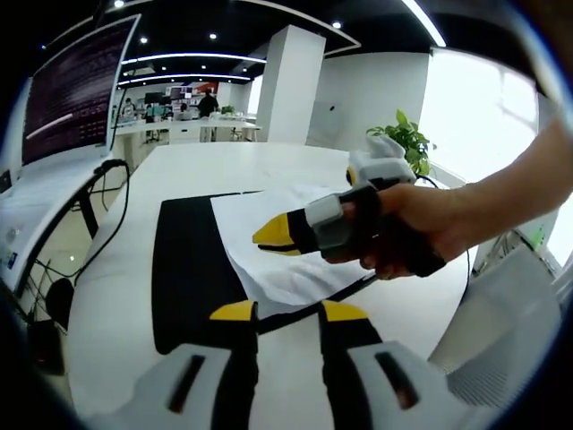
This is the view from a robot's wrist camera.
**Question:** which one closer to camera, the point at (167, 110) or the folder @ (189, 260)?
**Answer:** The folder @ (189, 260) sits closer.

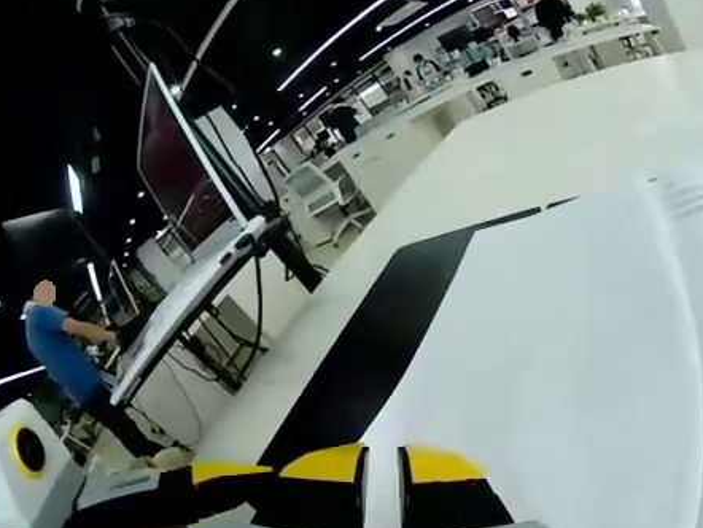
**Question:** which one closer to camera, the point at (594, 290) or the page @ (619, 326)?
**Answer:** The page @ (619, 326) sits closer.

